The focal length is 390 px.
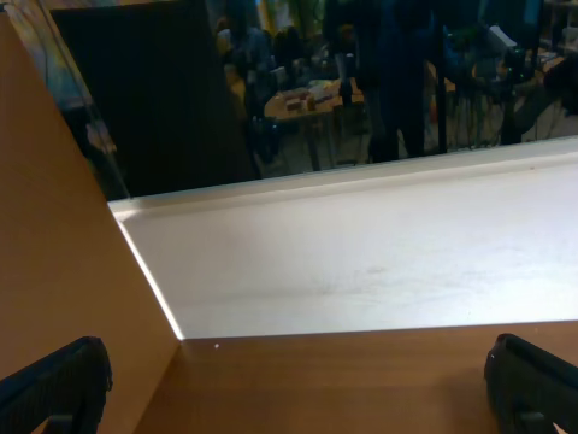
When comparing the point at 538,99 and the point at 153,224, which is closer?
the point at 538,99

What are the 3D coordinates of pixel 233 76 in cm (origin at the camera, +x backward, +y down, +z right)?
(-78.8, -28.1, -11.2)

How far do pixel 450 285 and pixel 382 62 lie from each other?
469 millimetres

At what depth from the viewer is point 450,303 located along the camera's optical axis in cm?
82.4

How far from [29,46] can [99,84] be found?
0.448 feet

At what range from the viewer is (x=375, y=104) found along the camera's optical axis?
765 millimetres

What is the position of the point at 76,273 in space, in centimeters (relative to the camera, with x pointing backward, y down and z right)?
(-73.6, 10.4, -39.3)

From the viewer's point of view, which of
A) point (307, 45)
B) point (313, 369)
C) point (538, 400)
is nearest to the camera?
point (538, 400)

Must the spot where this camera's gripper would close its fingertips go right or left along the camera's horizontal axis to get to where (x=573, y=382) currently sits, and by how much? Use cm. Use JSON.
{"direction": "right", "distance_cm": 4.8}

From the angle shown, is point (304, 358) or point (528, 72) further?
point (304, 358)

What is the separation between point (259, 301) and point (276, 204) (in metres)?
0.262

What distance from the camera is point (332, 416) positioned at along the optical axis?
2.413 ft

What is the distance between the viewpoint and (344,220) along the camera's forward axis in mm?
768

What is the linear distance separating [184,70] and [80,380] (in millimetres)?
799

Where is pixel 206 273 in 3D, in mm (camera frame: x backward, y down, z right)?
(-896, 127, -186)

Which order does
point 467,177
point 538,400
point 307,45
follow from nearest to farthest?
point 538,400
point 467,177
point 307,45

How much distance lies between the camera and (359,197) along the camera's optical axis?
0.739 meters

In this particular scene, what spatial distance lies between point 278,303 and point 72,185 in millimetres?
489

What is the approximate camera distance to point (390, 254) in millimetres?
789

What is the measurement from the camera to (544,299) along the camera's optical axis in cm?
77.8

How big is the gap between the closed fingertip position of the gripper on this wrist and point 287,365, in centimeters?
82.8

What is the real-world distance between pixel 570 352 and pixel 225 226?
726 mm

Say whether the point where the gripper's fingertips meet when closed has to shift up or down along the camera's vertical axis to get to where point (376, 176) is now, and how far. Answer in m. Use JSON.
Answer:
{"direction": "up", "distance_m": 0.109}

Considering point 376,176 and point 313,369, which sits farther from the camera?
point 313,369

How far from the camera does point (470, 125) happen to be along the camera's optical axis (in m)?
0.747

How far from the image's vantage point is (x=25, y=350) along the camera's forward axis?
619 millimetres

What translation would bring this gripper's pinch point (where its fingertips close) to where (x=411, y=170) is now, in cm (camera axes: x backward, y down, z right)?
(-61.0, -11.8, 22.0)
